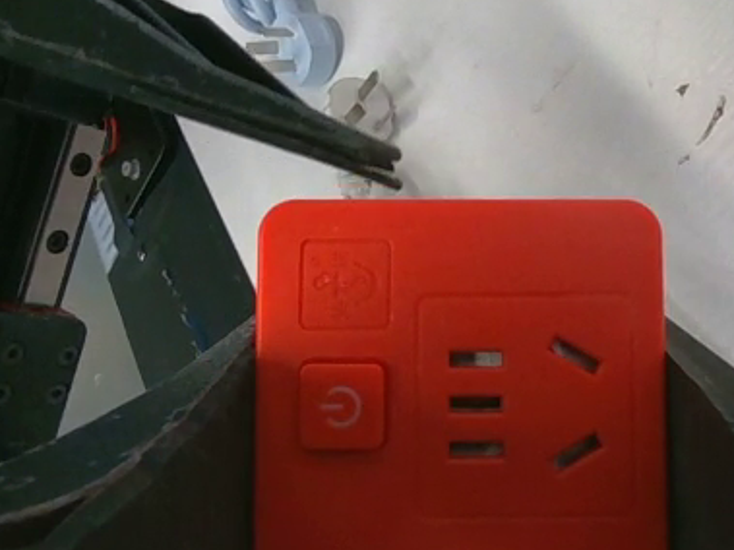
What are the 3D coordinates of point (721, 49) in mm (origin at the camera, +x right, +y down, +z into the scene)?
(116, -74, 257)

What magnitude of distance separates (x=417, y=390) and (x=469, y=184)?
0.232 meters

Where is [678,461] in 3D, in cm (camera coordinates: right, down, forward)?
(4.2, 2.5, 11.0)

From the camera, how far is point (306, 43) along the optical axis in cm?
39.4

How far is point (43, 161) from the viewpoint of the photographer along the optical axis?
0.214m

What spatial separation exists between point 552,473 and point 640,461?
0.040ft

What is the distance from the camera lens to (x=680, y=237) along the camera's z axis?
26.8cm

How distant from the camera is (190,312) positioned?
500 millimetres

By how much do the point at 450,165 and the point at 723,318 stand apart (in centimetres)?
13.5

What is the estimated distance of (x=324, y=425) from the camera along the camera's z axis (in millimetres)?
118

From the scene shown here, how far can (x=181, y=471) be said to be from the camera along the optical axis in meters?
0.093

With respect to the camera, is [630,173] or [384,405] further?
[630,173]

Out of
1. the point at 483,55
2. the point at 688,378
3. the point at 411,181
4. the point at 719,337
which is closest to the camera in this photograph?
the point at 688,378

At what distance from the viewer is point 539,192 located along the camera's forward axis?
313mm

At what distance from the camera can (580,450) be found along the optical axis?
0.376 ft

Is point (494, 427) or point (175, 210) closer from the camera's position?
point (494, 427)

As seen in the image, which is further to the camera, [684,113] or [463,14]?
[463,14]

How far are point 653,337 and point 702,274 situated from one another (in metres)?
0.164

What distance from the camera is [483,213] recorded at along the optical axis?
0.115 meters

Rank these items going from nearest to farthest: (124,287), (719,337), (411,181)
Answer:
(719,337) < (411,181) < (124,287)

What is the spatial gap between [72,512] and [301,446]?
0.166 ft

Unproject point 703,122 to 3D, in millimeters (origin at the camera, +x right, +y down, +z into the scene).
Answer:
(111, -50, 262)

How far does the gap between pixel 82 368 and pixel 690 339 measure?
0.545 meters
